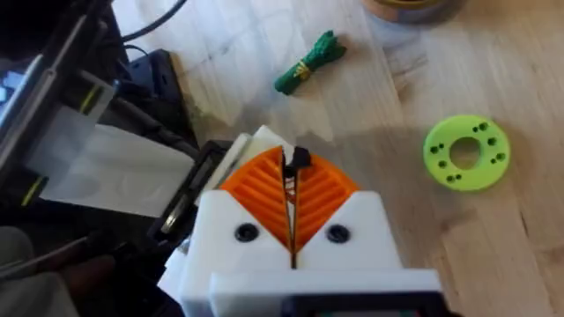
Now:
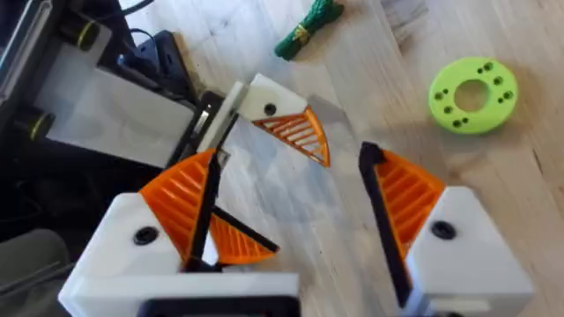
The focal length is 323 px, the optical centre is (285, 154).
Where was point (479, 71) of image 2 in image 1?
[475, 130]
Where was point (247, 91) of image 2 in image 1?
[250, 142]
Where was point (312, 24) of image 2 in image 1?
[314, 62]
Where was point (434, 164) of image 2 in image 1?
[423, 215]
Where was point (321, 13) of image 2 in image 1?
[324, 54]
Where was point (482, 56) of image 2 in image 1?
[478, 115]
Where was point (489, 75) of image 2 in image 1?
[484, 135]
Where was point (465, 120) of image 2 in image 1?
[458, 176]
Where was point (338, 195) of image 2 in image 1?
hidden
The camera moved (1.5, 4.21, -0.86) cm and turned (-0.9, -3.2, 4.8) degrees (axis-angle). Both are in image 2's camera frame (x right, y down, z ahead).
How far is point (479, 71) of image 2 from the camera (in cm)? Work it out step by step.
In image 1: (475, 130)
Lens distortion: small
With the camera's turn undone = (475, 130) rotated by (0.9, 3.2, -4.8) degrees = (497, 107)
Disparity in y = 107 - 71 = 36 px
Pixels from centre = 107 - 154 = -47 px
Depth = (focal length * move down - pixels from centre * move ahead) / disparity = (323 * 4.21 - (-47) * (-0.86)) / 36 = (1359.83 - 40.42) / 36 = 1319.41 / 36 = 36.7 cm
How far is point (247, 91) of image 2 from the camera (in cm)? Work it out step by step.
In image 1: (250, 142)
Lens distortion: small
With the camera's turn undone = (250, 142) rotated by (0.9, 3.2, -4.8) degrees = (267, 139)
Disparity in y = 139 - 91 = 48 px
Pixels from centre = 139 - 154 = -15 px
Depth = (focal length * move down - pixels from centre * move ahead) / disparity = (323 * 4.21 - (-15) * (-0.86)) / 48 = (1359.83 - 12.9) / 48 = 1346.93 / 48 = 28.1 cm
